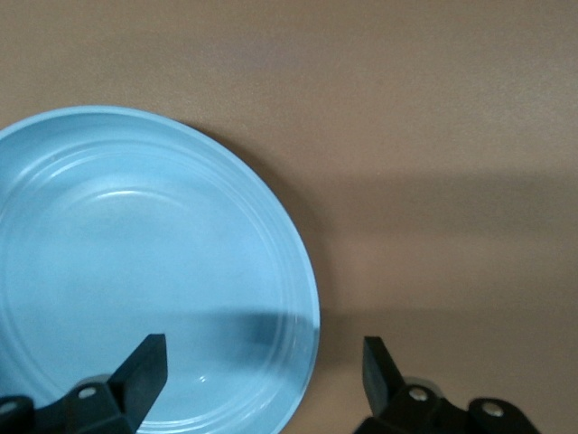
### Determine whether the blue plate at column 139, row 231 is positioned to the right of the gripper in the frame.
Nope.

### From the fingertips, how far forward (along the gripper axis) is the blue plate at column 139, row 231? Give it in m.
0.026

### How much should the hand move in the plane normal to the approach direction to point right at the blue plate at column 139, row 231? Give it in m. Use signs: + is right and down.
-0.069, -0.051

